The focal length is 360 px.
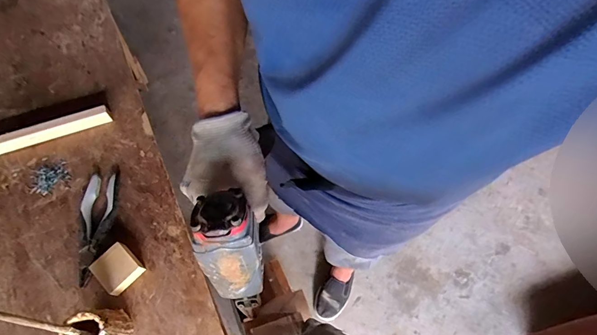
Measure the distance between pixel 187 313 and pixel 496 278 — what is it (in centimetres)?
116.2

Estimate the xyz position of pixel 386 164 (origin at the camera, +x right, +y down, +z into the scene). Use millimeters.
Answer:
(73, -2, 310)

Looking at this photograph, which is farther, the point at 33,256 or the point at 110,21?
the point at 110,21

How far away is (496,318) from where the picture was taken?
1240 millimetres

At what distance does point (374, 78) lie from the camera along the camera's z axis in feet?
0.833

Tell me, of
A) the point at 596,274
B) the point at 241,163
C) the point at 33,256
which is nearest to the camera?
the point at 596,274

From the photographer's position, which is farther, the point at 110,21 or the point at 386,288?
the point at 386,288

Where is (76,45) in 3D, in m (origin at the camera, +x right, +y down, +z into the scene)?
(-0.457, -0.251, 0.704)

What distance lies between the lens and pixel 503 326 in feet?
4.033

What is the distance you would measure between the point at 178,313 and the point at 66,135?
1.276 feet

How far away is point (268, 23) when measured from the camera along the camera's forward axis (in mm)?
299

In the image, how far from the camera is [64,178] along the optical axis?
60.8cm

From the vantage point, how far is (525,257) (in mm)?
1347

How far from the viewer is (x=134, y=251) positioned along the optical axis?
567mm

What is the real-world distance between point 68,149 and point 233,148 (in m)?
0.435

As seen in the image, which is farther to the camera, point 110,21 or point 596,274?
point 110,21

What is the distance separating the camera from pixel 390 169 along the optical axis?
1.026ft

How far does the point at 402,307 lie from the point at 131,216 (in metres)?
1.001

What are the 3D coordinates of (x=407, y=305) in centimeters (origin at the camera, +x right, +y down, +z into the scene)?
(37.1, 48.1, 124.7)

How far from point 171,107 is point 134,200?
88.1 centimetres

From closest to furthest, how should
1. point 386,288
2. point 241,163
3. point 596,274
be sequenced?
point 596,274 → point 241,163 → point 386,288

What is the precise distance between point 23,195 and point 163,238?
26.9 cm

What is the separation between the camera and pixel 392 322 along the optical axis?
1224 mm
